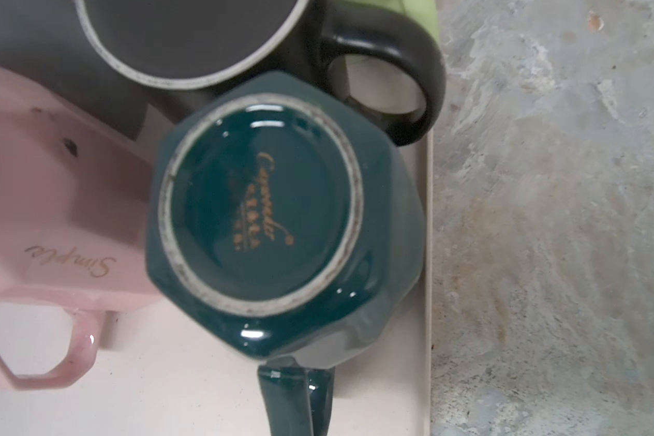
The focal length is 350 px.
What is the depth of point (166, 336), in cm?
19.4
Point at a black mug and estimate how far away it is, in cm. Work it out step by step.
Pixel: (203, 10)
Edge pixels: (77, 3), (438, 47)
Apparent size = √((438 - 77)² + (47 - 3)²) = 364 px
Actual size ≈ 11.3 cm
Depth = focal length × actual size / apparent size = 350 × 11.3 / 364 = 10.9 cm
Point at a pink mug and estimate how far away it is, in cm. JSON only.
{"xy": [6, 188], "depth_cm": 10.4}
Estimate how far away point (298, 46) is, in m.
0.101
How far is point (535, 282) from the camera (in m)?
0.179
